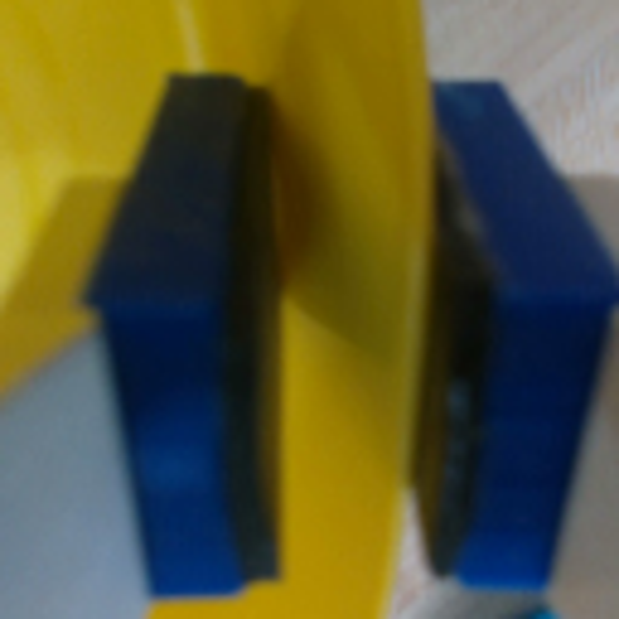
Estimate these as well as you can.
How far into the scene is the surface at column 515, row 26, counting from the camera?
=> 10 cm
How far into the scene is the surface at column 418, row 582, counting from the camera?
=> 14 cm
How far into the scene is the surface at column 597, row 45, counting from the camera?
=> 10 cm
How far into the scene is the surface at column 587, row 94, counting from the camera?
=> 11 cm
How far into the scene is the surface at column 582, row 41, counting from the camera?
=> 10 cm
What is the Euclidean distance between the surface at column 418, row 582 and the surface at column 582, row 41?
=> 9 cm
